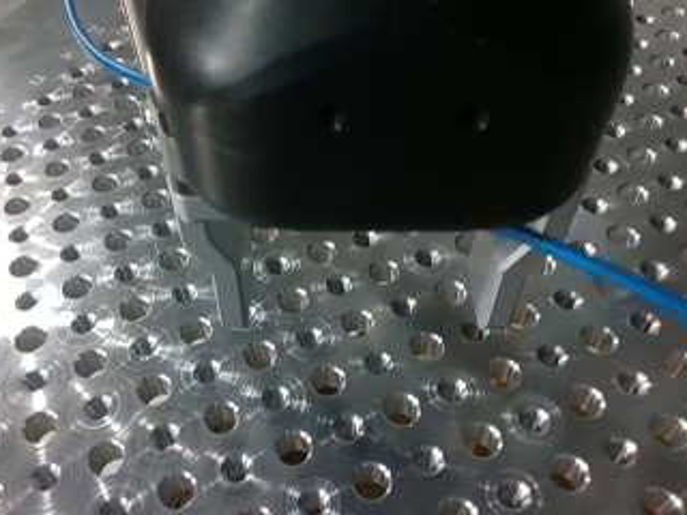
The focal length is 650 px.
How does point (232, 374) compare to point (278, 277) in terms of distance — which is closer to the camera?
point (232, 374)

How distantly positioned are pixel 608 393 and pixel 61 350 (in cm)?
14.3

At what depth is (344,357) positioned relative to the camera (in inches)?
6.77

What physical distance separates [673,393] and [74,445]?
148 millimetres

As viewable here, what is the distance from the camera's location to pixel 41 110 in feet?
0.808

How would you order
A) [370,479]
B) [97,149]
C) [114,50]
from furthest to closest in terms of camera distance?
[114,50] > [97,149] > [370,479]

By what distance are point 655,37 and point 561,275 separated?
139 mm

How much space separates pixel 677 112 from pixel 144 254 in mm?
190

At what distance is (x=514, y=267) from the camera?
0.504 ft

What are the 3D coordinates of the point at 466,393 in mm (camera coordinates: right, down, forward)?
(31, 34, 164)

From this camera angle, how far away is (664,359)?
17.1 centimetres

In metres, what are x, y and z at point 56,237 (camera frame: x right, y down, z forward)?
(-0.090, -0.006, 0.202)

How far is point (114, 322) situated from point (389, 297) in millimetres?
78

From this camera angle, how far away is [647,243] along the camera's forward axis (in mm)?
197

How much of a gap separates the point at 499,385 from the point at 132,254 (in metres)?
0.114

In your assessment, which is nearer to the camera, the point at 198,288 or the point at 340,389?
the point at 340,389

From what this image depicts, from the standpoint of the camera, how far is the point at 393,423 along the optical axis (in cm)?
15.9

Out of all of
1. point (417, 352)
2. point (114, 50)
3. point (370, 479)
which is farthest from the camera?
point (114, 50)

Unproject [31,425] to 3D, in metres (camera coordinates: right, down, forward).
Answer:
(-0.078, 0.042, 0.160)

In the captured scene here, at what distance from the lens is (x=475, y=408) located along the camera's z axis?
0.162 meters

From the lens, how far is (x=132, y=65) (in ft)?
0.866

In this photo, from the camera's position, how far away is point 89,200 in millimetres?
213

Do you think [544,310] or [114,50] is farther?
[114,50]
